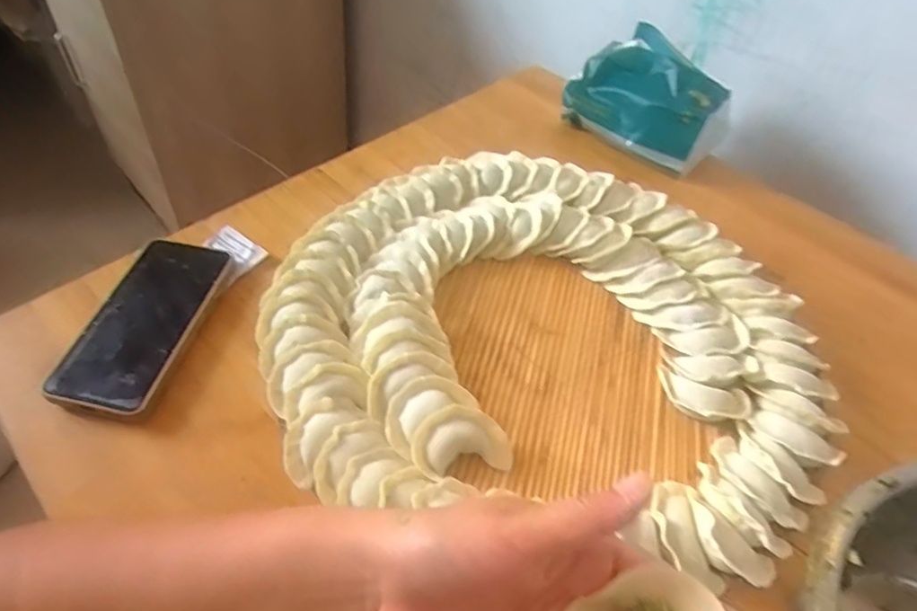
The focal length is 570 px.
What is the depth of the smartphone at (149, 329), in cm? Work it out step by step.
Edge pixels: (205, 247), (84, 409)
Physical size parallel to the image plane ≈ 15.7 cm
Size in pixels = √((205 - 84)² + (409 - 247)²) = 202 px
Depth = focal length · physical size / size in pixels = 570 · 15.7 / 202 = 44.3 cm
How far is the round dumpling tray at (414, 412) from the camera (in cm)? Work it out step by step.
Edge pixels: (261, 298), (845, 431)
Physical size parallel to the image plane ≈ 45.8 cm
Size in pixels = √((845 - 261)² + (431 - 298)²) = 599 px
Depth = focal length · physical size / size in pixels = 570 · 45.8 / 599 = 43.6 cm
